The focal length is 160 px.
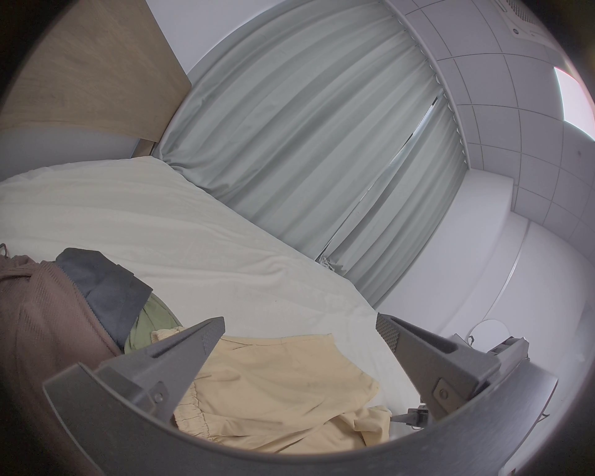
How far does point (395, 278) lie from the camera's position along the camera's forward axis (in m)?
1.85

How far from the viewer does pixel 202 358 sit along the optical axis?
64mm

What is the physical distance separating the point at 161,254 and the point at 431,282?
98.32 inches

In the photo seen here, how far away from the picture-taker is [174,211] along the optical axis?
45.5 cm

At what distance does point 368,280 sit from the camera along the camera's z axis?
1.69 meters

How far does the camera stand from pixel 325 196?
1174 millimetres

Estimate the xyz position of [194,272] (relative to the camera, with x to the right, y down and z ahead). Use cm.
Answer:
(-23.3, 7.7, 32.2)

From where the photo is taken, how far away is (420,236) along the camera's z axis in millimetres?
1724

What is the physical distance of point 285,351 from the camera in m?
0.31

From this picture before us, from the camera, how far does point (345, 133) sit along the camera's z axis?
1003 millimetres

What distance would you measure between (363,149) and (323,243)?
0.83 metres

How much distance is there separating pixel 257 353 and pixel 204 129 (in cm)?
109.2

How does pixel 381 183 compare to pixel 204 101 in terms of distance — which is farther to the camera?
pixel 381 183

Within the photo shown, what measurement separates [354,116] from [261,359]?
1.42 meters

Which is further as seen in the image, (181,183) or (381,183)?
(381,183)

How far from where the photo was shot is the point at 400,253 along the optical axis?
169.2 cm

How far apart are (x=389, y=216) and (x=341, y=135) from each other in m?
0.88

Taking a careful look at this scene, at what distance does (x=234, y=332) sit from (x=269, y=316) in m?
0.12

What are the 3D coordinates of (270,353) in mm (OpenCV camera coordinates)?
(-55, 232, 277)

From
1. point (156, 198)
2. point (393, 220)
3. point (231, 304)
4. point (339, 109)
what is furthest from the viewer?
point (393, 220)

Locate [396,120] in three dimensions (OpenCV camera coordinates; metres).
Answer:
(0.845, -1.003, 1.042)

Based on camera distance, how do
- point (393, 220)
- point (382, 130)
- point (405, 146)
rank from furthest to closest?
1. point (393, 220)
2. point (405, 146)
3. point (382, 130)

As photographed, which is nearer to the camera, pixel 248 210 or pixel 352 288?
pixel 248 210
